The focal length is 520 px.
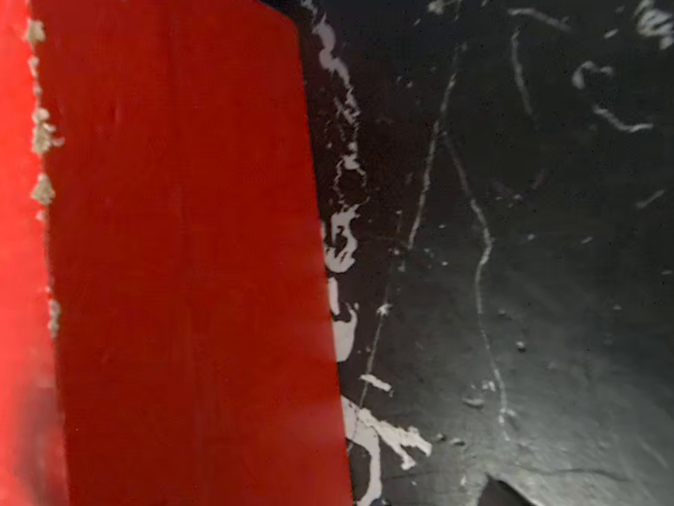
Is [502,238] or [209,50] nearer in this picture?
[209,50]

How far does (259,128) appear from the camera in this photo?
16.8 cm

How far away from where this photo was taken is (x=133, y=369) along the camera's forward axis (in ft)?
0.367

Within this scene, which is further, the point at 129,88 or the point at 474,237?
the point at 474,237

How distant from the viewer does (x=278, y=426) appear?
0.539 feet

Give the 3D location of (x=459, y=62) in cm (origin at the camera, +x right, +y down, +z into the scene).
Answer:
(3.7, -5.7, 17.5)

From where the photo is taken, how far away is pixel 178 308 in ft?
0.414

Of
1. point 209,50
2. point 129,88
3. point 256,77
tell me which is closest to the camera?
point 129,88

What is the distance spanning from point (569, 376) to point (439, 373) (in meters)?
0.036

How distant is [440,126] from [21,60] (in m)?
0.129

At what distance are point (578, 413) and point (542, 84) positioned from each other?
8.8 cm

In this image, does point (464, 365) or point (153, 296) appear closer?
point (153, 296)

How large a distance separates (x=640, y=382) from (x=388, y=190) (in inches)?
3.30

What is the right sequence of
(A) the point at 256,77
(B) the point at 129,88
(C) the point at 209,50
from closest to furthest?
(B) the point at 129,88, (C) the point at 209,50, (A) the point at 256,77

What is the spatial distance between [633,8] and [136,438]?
16.4 centimetres

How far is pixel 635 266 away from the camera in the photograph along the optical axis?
0.161 meters

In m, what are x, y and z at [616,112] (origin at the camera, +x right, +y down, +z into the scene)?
(0.073, -0.037, 0.160)

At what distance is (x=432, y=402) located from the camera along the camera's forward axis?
187 mm

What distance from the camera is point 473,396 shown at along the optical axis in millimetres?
181

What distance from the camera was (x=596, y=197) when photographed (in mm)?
163

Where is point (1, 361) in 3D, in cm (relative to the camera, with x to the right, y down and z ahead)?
(-7.3, 2.3, 10.3)

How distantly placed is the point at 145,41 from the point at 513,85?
0.363 ft

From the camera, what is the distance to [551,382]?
0.563ft
